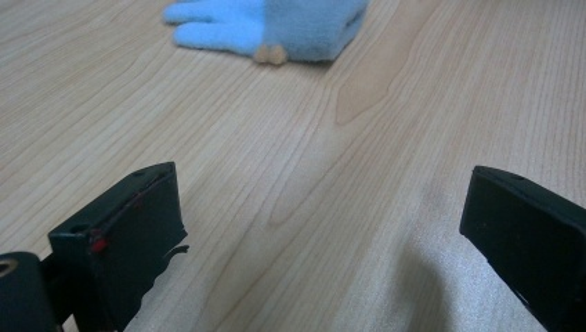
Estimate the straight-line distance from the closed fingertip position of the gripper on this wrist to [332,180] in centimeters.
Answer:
1.6

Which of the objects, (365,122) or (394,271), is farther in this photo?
(365,122)

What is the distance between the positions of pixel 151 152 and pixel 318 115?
3.21 inches

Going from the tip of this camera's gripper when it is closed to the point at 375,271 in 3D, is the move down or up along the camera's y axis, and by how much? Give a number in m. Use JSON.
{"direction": "down", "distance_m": 0.030}

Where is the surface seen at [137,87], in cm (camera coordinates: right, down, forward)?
(-8.7, -4.4, 16.6)

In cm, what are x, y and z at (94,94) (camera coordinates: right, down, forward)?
(-11.0, -4.0, 16.5)

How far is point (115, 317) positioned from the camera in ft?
0.21

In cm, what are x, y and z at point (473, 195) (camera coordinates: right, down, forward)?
(5.2, 0.8, 8.5)

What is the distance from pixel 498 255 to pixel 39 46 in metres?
0.27

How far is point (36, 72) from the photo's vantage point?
7.01 inches

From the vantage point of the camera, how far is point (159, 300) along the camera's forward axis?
104 millimetres

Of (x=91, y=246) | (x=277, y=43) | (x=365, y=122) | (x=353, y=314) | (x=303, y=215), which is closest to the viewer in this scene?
(x=91, y=246)

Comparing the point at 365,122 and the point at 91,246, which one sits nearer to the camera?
the point at 91,246

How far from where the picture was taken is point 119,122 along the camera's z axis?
0.499 feet

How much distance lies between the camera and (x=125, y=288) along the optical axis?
0.07m

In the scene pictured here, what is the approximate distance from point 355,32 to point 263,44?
0.06m

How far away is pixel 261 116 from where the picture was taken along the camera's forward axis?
149mm

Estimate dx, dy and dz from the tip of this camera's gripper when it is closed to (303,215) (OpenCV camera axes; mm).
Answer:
(-5, 12, 6)

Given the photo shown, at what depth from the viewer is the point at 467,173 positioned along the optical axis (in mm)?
127

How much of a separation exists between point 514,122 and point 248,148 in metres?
0.13

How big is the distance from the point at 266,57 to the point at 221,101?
0.04 metres

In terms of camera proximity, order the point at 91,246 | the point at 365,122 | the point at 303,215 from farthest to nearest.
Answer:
the point at 365,122, the point at 303,215, the point at 91,246

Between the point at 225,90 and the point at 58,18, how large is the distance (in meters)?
0.15

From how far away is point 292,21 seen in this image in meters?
0.16

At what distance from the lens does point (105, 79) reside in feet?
0.56

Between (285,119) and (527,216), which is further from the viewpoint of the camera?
(285,119)

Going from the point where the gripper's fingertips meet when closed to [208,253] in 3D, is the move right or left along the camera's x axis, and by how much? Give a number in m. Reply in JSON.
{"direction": "left", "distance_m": 0.041}
